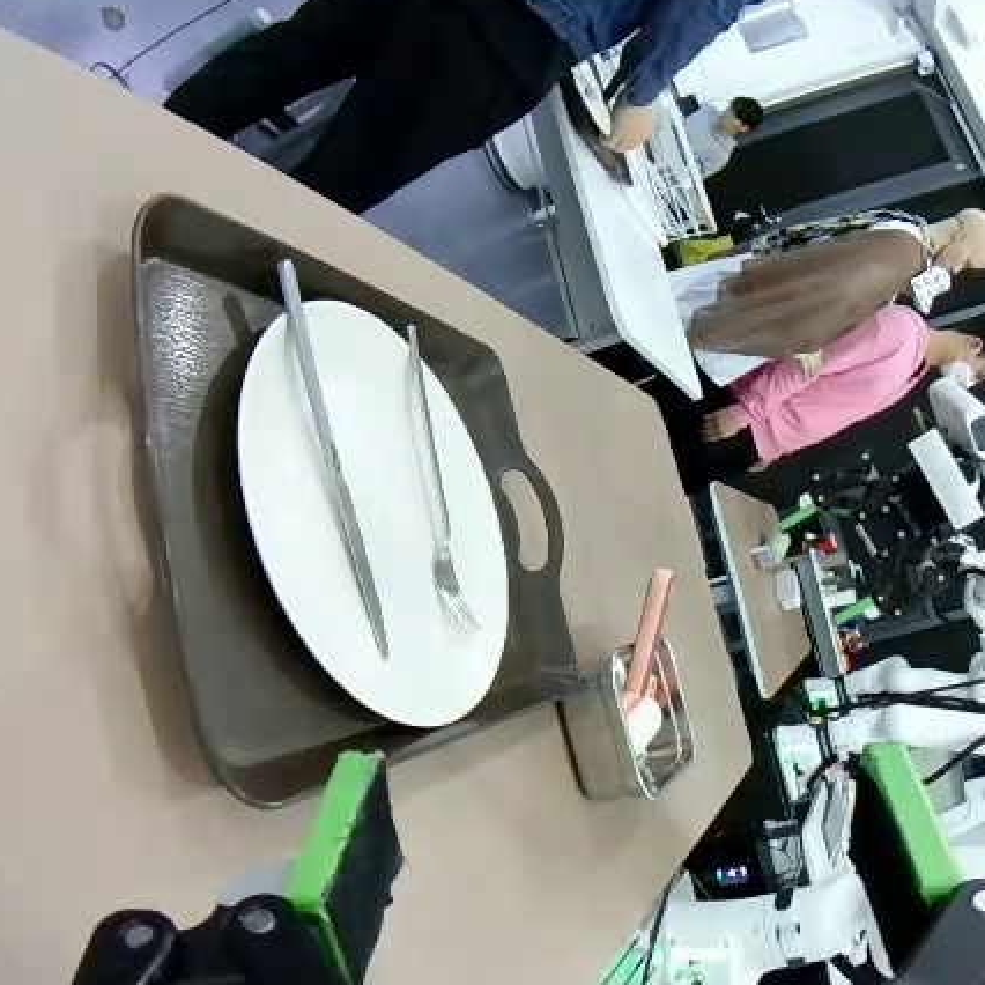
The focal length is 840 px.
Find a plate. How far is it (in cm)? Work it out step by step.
Location: (438, 671)
Edge pixels: (319, 381), (454, 720)
Apparent span = sqrt((454 - 319)^2 + (720 - 381)^2) = 365 px
Real span: about 21.0 cm
Distance from the camera = focal length * real span / apparent span = 840 * 21.0 / 365 = 48.3 cm
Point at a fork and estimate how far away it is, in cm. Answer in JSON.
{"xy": [454, 602], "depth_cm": 52.9}
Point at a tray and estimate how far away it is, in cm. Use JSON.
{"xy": [273, 717], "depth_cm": 36.8}
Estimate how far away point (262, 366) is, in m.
0.397
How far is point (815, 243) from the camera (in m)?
2.123
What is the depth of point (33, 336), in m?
0.283
